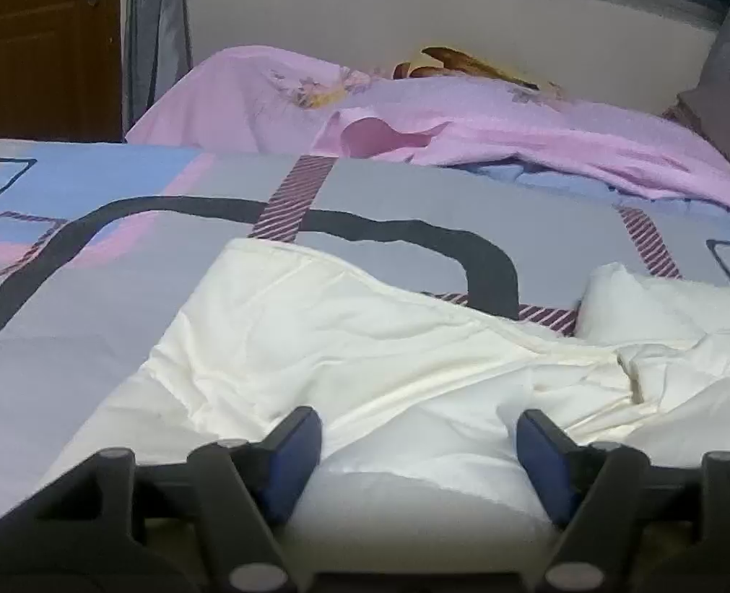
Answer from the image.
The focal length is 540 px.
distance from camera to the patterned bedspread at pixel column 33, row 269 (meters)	0.25
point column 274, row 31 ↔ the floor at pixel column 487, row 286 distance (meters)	No floor in this image.
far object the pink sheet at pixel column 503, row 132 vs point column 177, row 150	pink sheet at pixel column 503, row 132
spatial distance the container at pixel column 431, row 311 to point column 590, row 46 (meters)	Not in the image.
